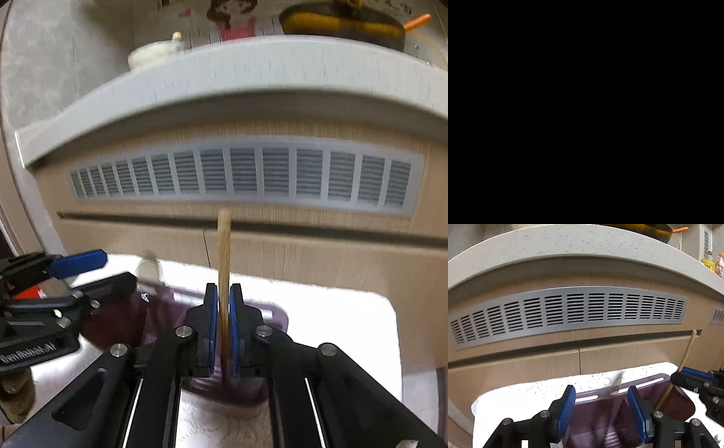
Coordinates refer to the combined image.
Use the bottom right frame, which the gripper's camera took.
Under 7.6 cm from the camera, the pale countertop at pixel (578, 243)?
No
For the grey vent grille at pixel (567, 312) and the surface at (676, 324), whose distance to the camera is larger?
surface at (676, 324)
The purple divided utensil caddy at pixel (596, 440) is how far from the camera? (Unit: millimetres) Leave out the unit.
182
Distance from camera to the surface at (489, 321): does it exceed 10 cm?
Yes
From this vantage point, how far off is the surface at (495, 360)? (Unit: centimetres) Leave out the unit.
24.9
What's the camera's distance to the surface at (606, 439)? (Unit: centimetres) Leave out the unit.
18.3
